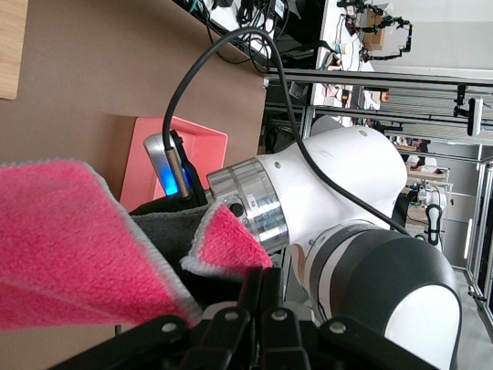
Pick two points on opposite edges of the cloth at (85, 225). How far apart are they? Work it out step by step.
Real span ≈ 7.6 cm
Endpoints: (82, 163), (91, 324)
Span in pixels = √((91 − 82)² + (324 − 163)²) = 161 px
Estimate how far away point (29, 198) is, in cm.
15.7
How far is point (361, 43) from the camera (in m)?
2.866
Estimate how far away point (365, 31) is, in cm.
261.9
